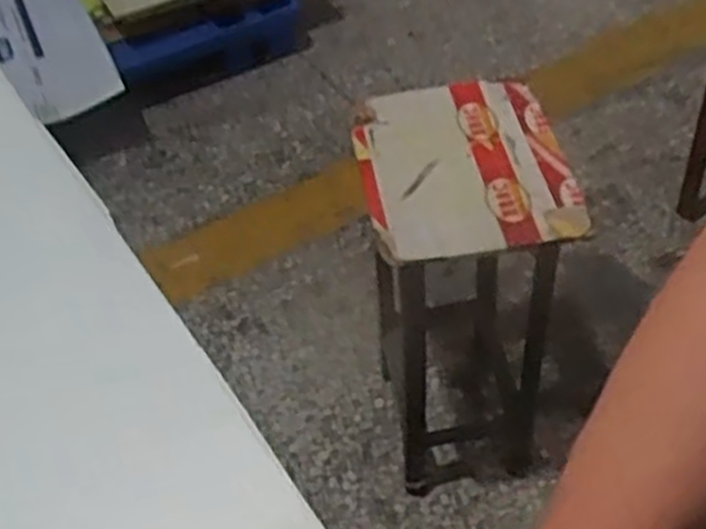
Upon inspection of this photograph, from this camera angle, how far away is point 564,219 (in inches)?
36.23

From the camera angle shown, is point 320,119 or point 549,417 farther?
point 320,119

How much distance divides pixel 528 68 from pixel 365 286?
0.70 meters

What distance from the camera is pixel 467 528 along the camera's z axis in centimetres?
127.2

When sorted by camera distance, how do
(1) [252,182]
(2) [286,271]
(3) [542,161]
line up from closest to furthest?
1. (3) [542,161]
2. (2) [286,271]
3. (1) [252,182]

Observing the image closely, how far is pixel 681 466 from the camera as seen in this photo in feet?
1.12

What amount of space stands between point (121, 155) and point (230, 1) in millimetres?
414

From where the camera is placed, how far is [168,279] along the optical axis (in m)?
1.67

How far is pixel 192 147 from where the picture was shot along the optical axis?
1.85 metres

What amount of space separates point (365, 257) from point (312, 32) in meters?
0.68

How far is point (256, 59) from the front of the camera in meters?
1.98

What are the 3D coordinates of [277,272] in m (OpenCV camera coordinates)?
(-0.135, 0.014, 1.589)

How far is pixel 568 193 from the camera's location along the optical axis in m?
0.95

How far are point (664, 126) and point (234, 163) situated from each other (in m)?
0.88

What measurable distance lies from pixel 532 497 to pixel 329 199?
0.72 m

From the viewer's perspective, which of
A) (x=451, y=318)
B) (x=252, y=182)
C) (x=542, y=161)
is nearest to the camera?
(x=542, y=161)

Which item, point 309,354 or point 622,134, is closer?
point 309,354

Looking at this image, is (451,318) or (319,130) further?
(319,130)

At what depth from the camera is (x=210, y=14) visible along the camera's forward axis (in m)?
1.93

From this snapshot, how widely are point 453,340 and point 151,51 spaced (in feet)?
2.99

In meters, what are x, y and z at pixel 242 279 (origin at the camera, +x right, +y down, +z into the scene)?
(-0.196, 0.028, 1.588)

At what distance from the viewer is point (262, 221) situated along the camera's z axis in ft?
5.73

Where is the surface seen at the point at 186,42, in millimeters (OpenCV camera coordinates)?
(-358, -476, 1911)
